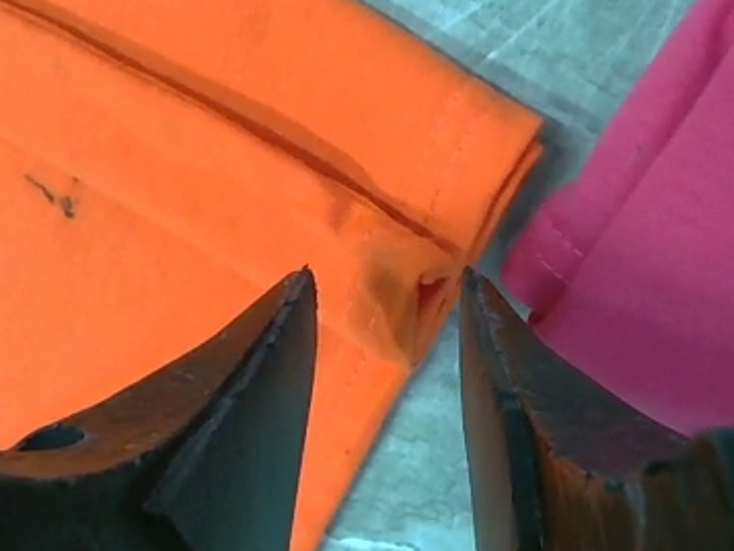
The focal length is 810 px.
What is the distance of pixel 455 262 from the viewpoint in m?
0.170

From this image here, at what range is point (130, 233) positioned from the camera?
19.9 centimetres

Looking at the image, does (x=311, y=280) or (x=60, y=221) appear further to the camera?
(x=60, y=221)

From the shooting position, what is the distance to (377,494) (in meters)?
0.212

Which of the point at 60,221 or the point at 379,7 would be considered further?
the point at 60,221

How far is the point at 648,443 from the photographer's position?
7.4cm

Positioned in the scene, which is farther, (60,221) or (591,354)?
(60,221)

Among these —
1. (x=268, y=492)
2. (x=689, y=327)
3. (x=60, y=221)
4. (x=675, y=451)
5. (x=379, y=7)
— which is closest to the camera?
(x=675, y=451)

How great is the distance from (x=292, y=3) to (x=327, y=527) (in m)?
0.134

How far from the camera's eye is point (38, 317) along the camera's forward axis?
21.8 centimetres

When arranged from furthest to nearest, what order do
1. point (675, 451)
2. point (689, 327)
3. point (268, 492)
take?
point (689, 327), point (268, 492), point (675, 451)

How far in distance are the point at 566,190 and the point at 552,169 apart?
0.043ft

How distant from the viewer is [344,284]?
18.0cm

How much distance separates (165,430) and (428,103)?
10.2cm

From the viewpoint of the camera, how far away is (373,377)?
0.193 meters

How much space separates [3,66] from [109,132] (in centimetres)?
3.1

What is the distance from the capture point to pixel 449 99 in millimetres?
162

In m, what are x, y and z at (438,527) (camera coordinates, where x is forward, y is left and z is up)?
(0.211, -0.018, -0.063)

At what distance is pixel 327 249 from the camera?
178 millimetres

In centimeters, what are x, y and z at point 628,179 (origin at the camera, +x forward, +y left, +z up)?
(14.5, -4.8, 1.7)

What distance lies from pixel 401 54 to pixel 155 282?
0.276ft

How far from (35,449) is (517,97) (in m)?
0.121

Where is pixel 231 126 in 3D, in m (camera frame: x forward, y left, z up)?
(0.178, 0.030, 0.033)
